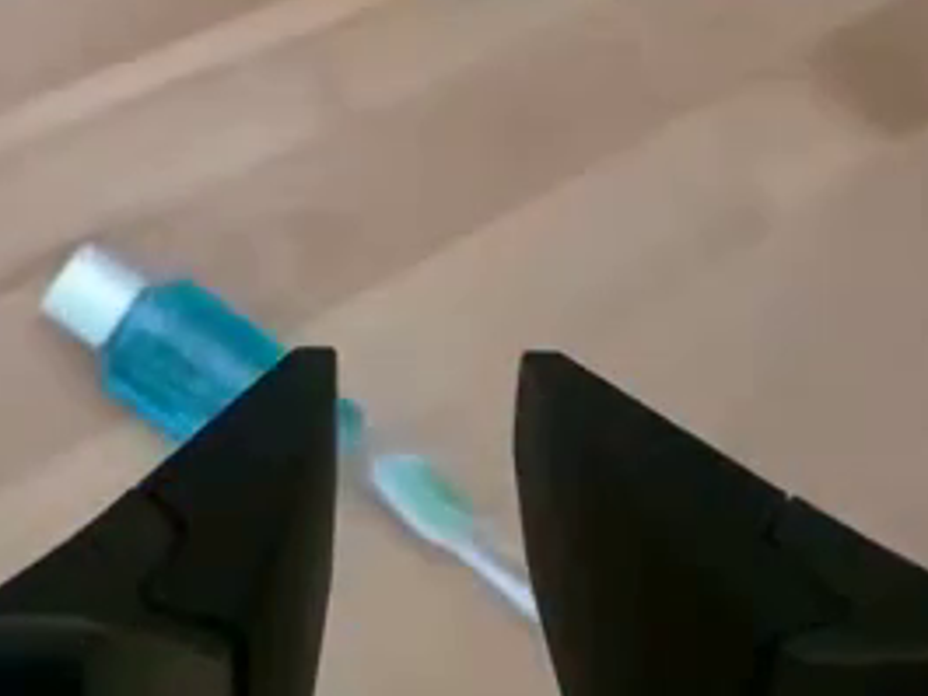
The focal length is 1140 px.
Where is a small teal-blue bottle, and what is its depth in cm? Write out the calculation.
Location: (183, 351)
Edge pixels: (112, 391), (192, 284)
Apparent size = sqrt((192 - 112)^2 + (391 - 284)^2) = 134 px
Actual size: about 3.5 cm
Depth = focal length * actual size / apparent size = 1140 * 3.5 / 134 = 29.8 cm
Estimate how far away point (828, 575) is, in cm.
6.4
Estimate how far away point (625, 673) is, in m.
0.077
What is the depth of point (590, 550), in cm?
8.3
